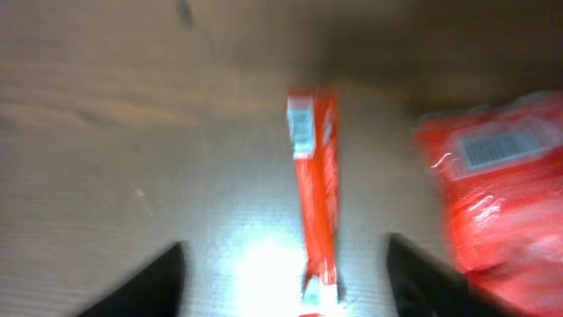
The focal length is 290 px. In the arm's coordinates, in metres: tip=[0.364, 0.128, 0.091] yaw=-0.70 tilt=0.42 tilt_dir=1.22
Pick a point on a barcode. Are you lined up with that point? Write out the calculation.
Barcode: pixel (493, 149)
Going straight down, the gripper lands at: (300, 204)
Offset right in the image ≈ 0.100 m
Offset up in the image ≈ 0.038 m
Image right, in the arm's axes = (cos(yaw), sin(yaw)) = (cos(-0.70), sin(-0.70)) = (0.765, -0.644)
Image up, in the arm's axes = (-sin(yaw), cos(yaw)) = (0.644, 0.765)
Move = offset right × image right + offset up × image up = 0.100 × (0.765, -0.644) + 0.038 × (0.644, 0.765) = (0.101, -0.035) m
Goal = tip + move = (0.364, 0.128) + (0.101, -0.035) = (0.465, 0.093) m
Length of the move = √(0.101² + (-0.035)²) = 0.107 m
Lined up (within 0.02 m)? 0.107 ≥ 0.02, so no
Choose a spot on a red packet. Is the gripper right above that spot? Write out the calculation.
Red packet: pixel (311, 104)
Going straight down, the gripper lands at: (300, 204)
Offset right in the image ≈ 0.006 m
Offset up in the image ≈ 0.065 m
Image right, in the arm's axes = (cos(yaw), sin(yaw)) = (cos(-0.70), sin(-0.70)) = (0.765, -0.644)
Image up, in the arm's axes = (-sin(yaw), cos(yaw)) = (0.644, 0.765)
Move = offset right × image right + offset up × image up = 0.006 × (0.765, -0.644) + 0.065 × (0.644, 0.765) = (0.046, 0.046) m
Goal = tip + move = (0.364, 0.128) + (0.046, 0.046) = (0.410, 0.174) m
Length of the move = √(0.046² + 0.046²) = 0.065 m
Lined up (within 0.02 m)? 0.065 ≥ 0.02, so no
